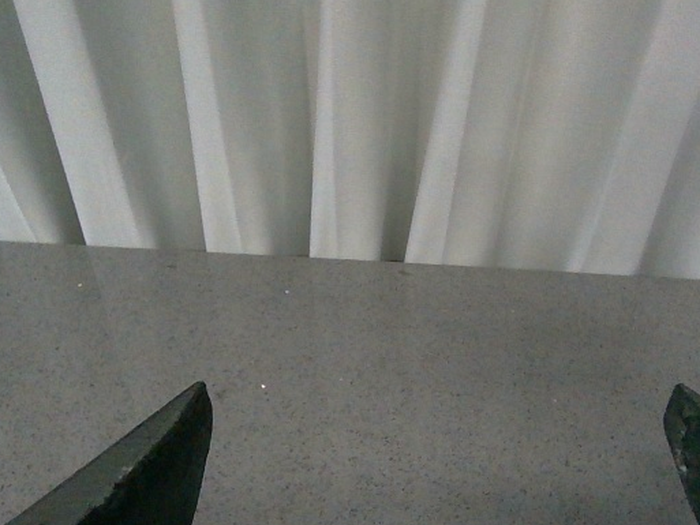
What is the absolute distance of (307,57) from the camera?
588 mm

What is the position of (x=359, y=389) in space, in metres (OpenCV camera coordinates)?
(0.009, 0.114, 0.486)

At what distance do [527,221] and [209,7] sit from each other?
416 millimetres

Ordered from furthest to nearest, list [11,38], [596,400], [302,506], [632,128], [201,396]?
[11,38] > [632,128] > [596,400] > [302,506] > [201,396]

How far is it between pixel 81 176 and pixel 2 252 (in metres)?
0.161

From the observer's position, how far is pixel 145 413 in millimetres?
460

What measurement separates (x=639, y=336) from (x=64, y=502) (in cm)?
59.5

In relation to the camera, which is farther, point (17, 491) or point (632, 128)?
point (632, 128)

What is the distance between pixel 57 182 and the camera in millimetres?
709

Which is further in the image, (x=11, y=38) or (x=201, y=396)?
(x=11, y=38)

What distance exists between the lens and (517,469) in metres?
0.404

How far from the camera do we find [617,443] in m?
0.425

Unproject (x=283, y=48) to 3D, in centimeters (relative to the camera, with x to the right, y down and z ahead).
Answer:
(-6.9, -22.4, 58.7)

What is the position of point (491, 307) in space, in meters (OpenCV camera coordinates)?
(0.160, 0.051, 0.604)

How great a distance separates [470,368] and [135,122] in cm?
45.7

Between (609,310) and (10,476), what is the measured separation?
58.6 cm

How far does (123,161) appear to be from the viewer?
64.5 centimetres

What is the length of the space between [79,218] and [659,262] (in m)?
0.733

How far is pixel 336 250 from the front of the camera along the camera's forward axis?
0.686 meters

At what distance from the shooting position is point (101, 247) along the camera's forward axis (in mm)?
726

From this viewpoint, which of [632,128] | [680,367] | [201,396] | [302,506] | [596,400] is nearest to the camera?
[201,396]

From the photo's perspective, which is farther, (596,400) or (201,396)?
(596,400)

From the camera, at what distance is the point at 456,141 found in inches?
23.16
